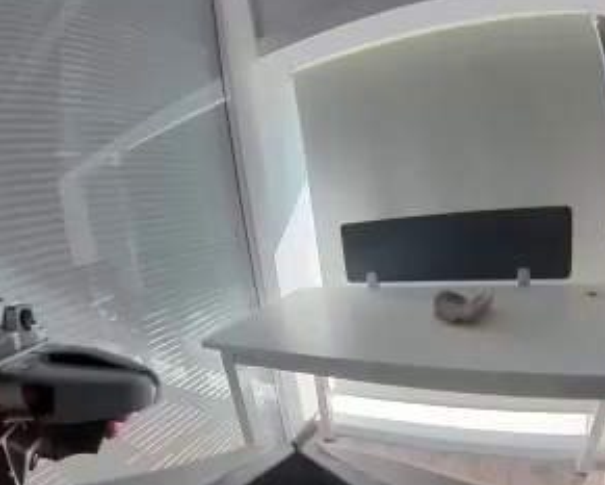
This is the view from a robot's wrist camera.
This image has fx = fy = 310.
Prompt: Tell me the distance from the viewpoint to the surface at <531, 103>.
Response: about 100.0cm

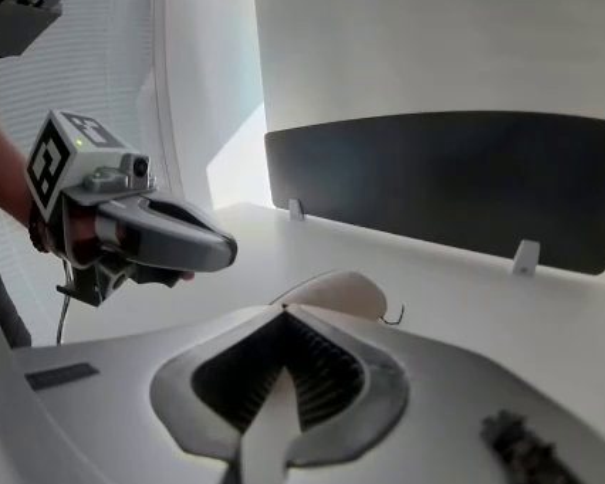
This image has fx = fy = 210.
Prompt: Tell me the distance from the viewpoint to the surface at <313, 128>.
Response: about 44.8cm

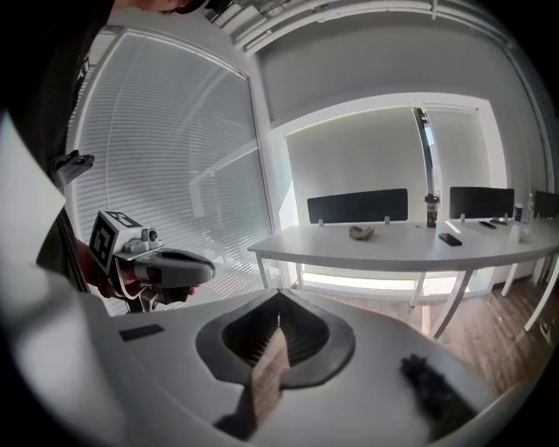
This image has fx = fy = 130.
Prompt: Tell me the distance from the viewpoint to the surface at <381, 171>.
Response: about 93.1cm

